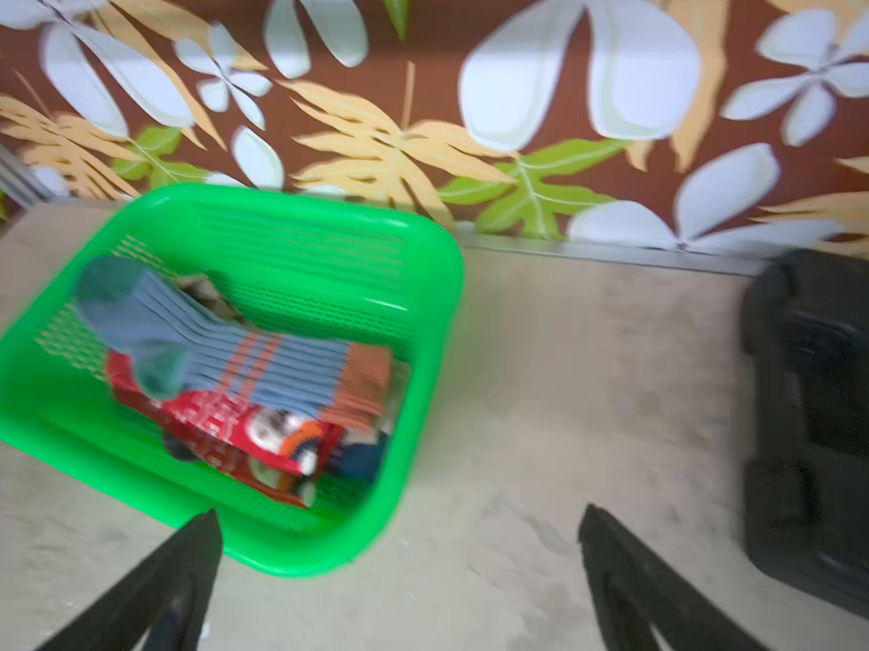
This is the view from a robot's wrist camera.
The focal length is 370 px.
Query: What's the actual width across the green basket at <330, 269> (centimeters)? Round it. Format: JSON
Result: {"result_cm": 26}
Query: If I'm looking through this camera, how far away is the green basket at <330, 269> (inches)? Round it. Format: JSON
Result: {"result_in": 16}
